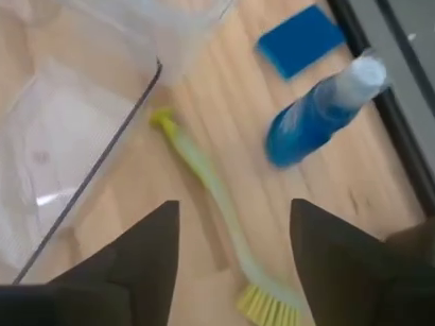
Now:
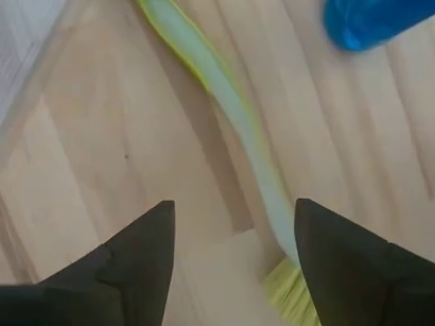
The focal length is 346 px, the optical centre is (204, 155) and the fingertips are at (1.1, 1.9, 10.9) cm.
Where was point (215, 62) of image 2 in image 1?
[209, 169]
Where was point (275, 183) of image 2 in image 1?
[241, 240]
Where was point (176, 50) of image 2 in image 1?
[188, 163]
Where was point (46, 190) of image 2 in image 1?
[105, 238]
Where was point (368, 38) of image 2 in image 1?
[287, 161]
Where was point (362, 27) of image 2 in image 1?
[283, 155]
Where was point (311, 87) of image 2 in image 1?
[259, 187]
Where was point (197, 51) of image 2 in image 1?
[200, 164]
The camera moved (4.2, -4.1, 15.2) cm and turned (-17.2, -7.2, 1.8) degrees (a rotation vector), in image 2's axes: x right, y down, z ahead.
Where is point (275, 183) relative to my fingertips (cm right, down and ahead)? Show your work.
Match in image 1: (241, 240)
Lens distortion: small
Without the rotation = (241, 240) rotated by (17.2, 7.2, -1.8) degrees = (286, 133)
Disparity in y = 133 - 183 = -50 px
Pixels from centre = 133 - 155 = -22 px
Depth = (focal length * move down - pixels from centre * move ahead) / disparity = (346 * (-4.1) - (-22) * 15.2) / (-50) = (-1418.6 - (-334.4)) / (-50) = -1084.2 / (-50) = 21.7 cm
Right of the camera = (x - centre x) * depth / focal length = (275 - 204) * 21.7 / 346 = 4.5 cm
Down from the camera = (y - centre y) * depth / focal length = (183 - 155) * 21.7 / 346 = 1.8 cm
Offset = (right, down, depth) - fingertips = (4.5, 1.8, 21.7) - (1.1, 1.9, 10.9) = (3.4, -0.1, 10.8) cm
Between the fingers? no
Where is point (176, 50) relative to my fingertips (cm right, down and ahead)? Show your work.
Match in image 1: (188, 163)
Lens distortion: small
Without the rotation = (188, 163) rotated by (17.2, 7.2, -1.8) degrees = (231, 56)
Disparity in x = 231 - 176 = 55 px
Pixels from centre = 231 - 204 = 27 px
Depth = (focal length * move right - pixels from centre * move ahead) / disparity = (346 * 4.2 - 27 * 15.2) / 55 = (1453.2 - 410.4) / 55 = 1042.8 / 55 = 19.0 cm
Right of the camera = (x - centre x) * depth / focal length = (176 - 204) * 19.0 / 346 = -1.5 cm
Down from the camera = (y - centre y) * depth / focal length = (50 - 155) * 19.0 / 346 = -5.8 cm
Offset = (right, down, depth) - fingertips = (-1.5, -5.8, 19.0) - (1.1, 1.9, 10.9) = (-2.6, -7.7, 8.1) cm
Between the fingers? no
